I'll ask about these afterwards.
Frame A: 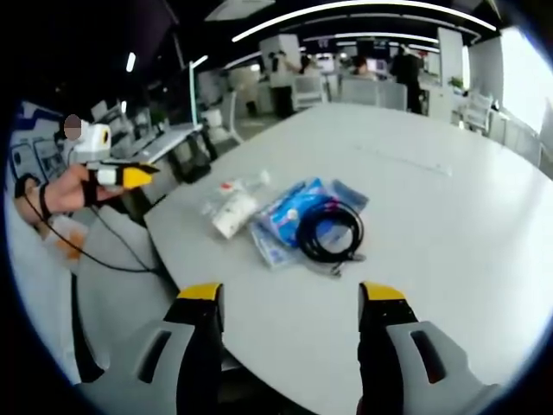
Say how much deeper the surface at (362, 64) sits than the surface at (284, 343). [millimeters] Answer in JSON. {"result_mm": 1551}
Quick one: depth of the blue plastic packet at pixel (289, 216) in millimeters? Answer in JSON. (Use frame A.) {"result_mm": 302}
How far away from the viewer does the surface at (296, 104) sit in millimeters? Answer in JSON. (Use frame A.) {"result_mm": 2527}
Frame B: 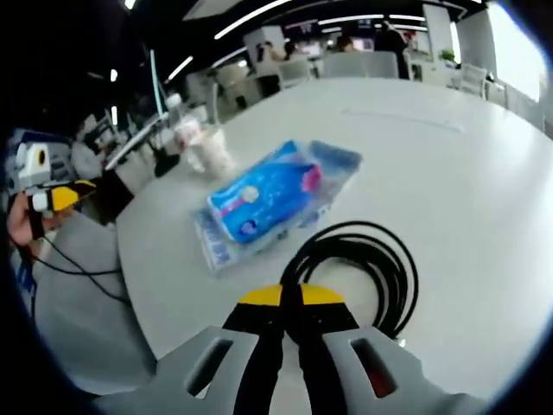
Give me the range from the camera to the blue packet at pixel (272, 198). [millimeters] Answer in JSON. {"result_mm": 205}
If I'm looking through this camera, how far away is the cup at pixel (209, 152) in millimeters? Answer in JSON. {"result_mm": 269}
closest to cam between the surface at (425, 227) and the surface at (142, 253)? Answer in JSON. {"result": "surface at (425, 227)"}
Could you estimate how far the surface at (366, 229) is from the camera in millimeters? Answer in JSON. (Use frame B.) {"result_mm": 162}
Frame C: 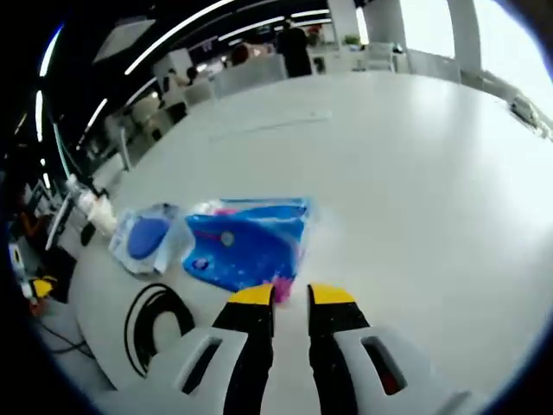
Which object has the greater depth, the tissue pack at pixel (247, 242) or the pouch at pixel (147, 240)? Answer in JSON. {"result": "pouch"}
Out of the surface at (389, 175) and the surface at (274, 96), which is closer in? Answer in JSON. {"result": "surface at (389, 175)"}
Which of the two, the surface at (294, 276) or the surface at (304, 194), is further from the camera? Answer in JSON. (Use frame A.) {"result": "surface at (304, 194)"}
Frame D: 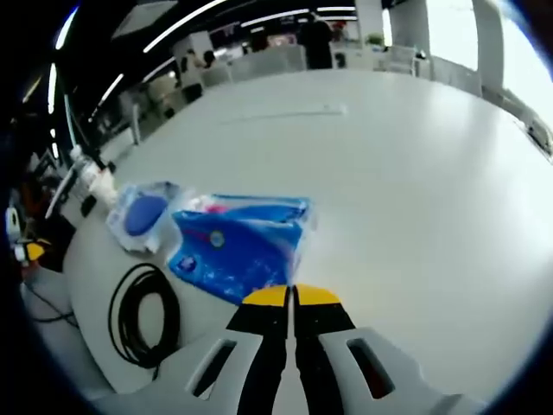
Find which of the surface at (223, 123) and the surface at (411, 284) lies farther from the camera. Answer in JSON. {"result": "surface at (223, 123)"}
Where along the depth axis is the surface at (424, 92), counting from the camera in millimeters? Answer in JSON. {"result_mm": 395}
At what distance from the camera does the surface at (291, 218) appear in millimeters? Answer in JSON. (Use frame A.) {"result_mm": 302}
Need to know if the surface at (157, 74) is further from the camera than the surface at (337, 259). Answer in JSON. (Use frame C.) {"result": true}
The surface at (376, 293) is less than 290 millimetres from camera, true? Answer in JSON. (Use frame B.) {"result": true}
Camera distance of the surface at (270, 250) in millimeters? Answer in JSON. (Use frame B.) {"result_mm": 177}
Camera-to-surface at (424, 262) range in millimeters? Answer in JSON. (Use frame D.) {"result_mm": 116}
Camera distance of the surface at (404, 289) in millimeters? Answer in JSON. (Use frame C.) {"result_mm": 112}
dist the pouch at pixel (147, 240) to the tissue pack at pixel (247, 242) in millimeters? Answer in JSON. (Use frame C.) {"result_mm": 174}
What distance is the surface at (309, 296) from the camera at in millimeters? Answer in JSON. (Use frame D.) {"result_mm": 84}
